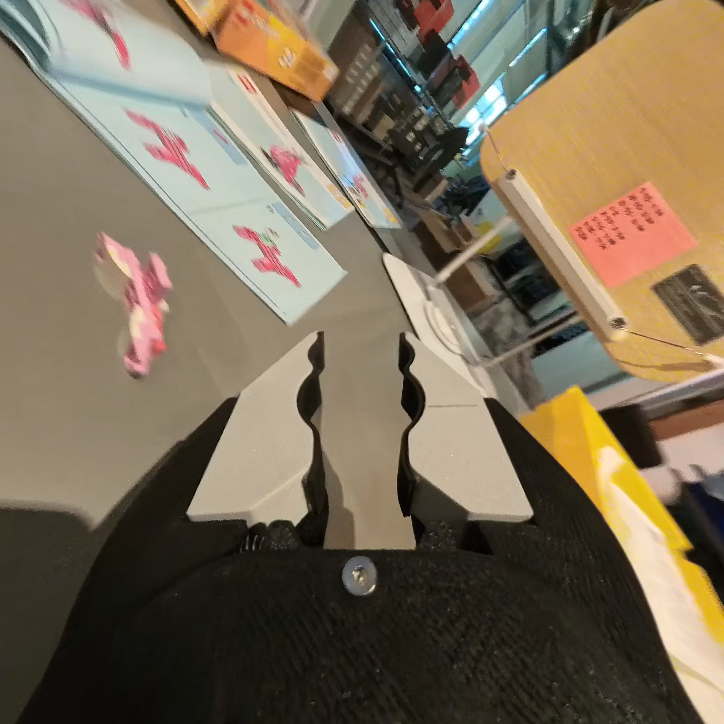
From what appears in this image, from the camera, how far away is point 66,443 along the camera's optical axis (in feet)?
0.361

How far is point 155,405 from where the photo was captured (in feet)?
0.445

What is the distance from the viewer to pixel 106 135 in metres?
0.185

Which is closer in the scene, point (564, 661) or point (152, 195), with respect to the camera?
point (564, 661)

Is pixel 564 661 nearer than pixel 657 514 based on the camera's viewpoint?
Yes

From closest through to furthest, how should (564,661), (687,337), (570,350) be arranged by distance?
(564,661) < (687,337) < (570,350)

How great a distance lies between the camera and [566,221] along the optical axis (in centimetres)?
32.9

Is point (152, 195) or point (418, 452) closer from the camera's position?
point (418, 452)

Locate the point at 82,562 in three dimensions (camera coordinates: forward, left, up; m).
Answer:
(0.099, 0.091, -0.065)

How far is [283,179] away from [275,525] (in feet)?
1.138

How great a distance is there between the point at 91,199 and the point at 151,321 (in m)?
0.088

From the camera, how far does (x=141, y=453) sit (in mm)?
124

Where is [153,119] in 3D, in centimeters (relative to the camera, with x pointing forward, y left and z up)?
(22.3, 15.1, 17.6)

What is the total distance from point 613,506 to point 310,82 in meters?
0.690

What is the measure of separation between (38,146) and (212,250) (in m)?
0.087

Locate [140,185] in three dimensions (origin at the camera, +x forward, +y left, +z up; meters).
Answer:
(0.188, 0.136, 0.108)

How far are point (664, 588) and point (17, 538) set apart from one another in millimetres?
349

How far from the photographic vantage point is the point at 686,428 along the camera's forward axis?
2.124m

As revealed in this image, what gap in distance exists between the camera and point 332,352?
240 mm

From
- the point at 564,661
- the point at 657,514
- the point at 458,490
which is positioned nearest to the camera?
the point at 564,661

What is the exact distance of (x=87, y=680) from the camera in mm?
42

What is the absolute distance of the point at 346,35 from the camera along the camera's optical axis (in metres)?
2.852

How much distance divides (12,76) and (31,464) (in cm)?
21.0
